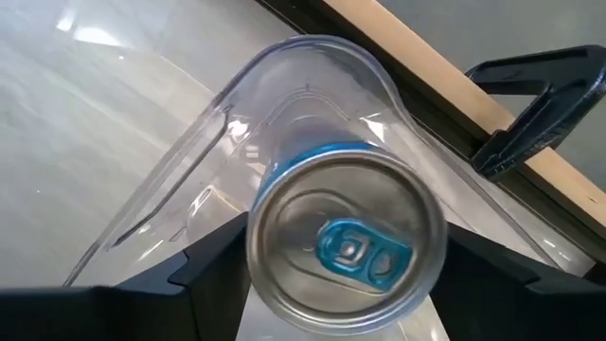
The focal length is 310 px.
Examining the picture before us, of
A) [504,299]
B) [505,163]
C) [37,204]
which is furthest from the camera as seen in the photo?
[37,204]

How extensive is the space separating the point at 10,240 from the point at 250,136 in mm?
192

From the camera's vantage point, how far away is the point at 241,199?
219mm

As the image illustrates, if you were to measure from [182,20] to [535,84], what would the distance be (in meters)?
0.23

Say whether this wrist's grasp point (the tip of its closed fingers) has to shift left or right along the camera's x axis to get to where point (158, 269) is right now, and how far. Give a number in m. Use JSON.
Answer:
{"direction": "left", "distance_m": 0.043}

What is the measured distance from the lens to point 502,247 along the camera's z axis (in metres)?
0.08

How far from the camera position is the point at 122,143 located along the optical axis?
0.21 m

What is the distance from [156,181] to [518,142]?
9.43 inches

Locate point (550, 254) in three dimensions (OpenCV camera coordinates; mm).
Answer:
(192, 66, 241)

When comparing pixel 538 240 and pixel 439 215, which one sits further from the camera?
pixel 538 240

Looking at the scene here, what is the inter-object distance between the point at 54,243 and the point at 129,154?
9.1 centimetres

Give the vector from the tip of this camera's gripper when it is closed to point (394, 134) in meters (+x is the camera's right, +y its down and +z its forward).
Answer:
(0.049, -0.044, 0.105)

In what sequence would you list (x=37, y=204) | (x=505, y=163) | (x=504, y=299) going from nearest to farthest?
(x=504, y=299), (x=505, y=163), (x=37, y=204)

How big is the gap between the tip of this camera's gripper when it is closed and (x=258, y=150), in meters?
0.12

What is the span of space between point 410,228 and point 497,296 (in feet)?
0.08

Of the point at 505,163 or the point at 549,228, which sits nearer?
the point at 505,163

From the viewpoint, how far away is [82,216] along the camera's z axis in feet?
0.72

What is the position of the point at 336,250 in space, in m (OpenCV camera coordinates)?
(0.007, 0.020, 0.078)

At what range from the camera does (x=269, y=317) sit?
9.59 inches

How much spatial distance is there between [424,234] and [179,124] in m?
0.18

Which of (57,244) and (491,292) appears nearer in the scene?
(491,292)

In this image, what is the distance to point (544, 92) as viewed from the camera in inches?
7.63

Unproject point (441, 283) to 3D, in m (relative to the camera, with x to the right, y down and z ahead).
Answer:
(0.037, 0.031, 0.085)

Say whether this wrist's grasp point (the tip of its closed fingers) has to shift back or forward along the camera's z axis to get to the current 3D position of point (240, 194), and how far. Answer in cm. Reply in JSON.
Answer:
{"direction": "forward", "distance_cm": 10.9}

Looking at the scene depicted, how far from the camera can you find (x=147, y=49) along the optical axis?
0.644 feet

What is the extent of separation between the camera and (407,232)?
7.9 cm

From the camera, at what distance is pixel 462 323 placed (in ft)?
0.25
